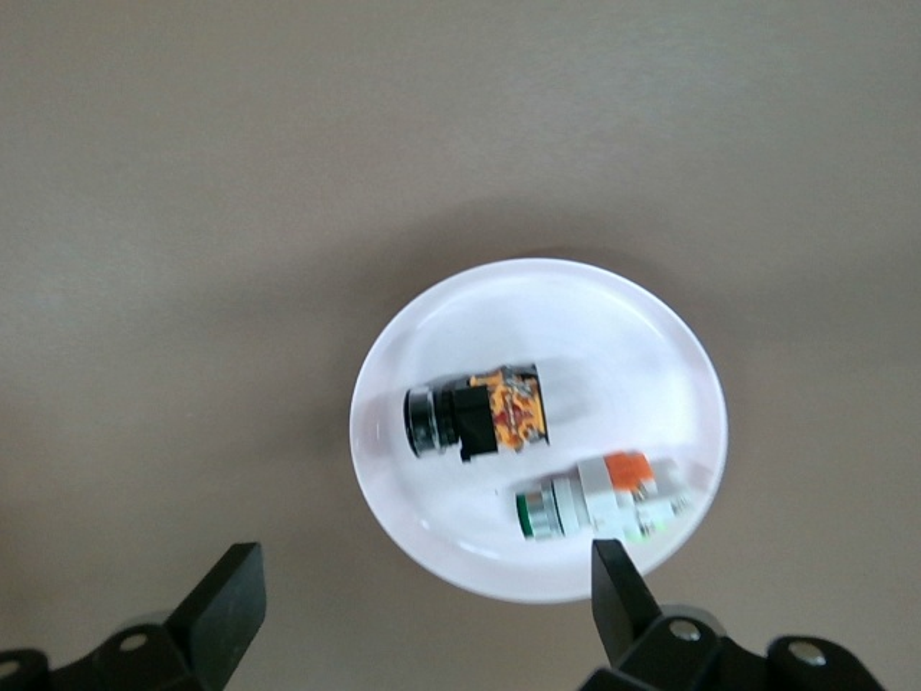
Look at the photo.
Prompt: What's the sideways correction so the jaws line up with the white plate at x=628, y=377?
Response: About 9.3 cm right, I think.

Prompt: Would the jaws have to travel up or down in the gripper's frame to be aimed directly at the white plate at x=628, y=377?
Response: You'd move up.

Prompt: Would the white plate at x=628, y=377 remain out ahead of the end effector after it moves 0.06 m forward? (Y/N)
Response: Y

